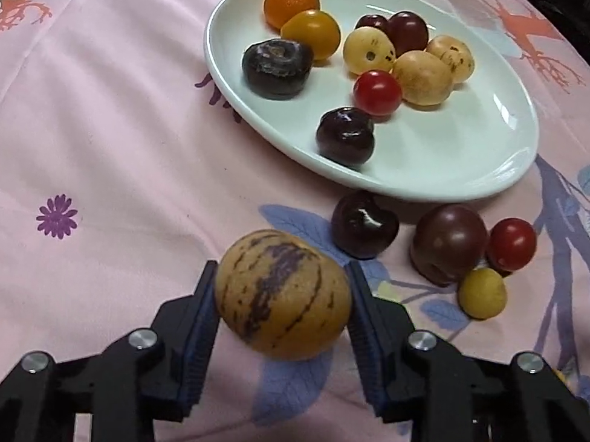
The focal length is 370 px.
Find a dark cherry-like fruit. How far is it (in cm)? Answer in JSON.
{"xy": [364, 224], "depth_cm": 17.2}
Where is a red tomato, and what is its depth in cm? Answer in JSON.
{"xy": [512, 245], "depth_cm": 17.5}
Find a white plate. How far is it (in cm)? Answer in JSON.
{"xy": [481, 166], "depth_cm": 22.6}
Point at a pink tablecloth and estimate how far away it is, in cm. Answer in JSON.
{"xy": [52, 106], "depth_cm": 21.5}
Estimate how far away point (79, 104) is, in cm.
21.9
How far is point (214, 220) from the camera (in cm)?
18.4
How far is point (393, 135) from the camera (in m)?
0.234
